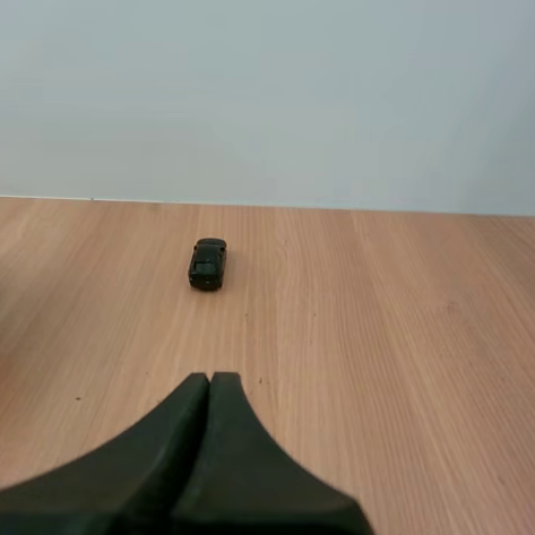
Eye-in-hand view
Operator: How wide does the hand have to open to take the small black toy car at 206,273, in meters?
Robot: About 0.027 meters.
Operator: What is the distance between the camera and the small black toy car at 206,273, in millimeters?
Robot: About 348 millimeters.
